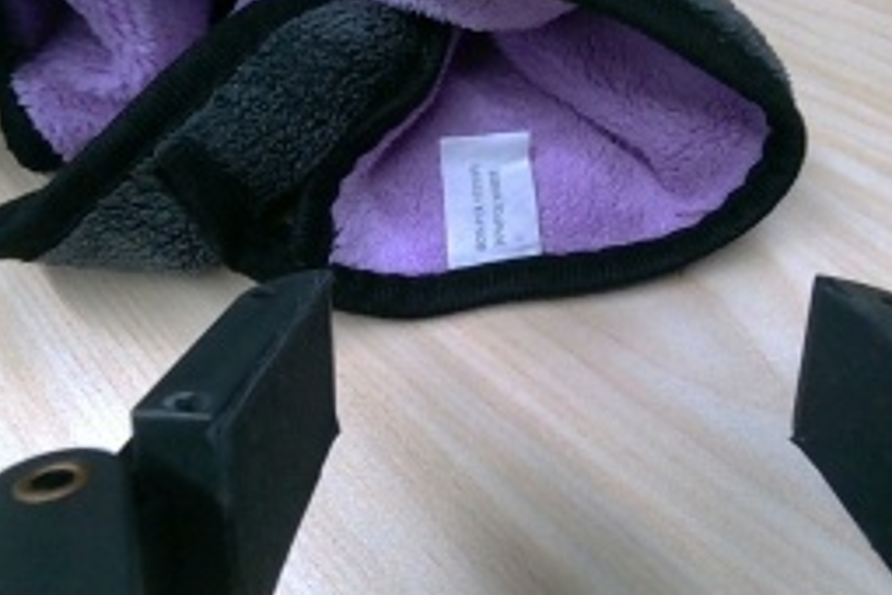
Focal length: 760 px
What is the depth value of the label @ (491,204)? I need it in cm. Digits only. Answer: 16.6
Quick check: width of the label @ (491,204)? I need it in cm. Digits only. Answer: 1.9
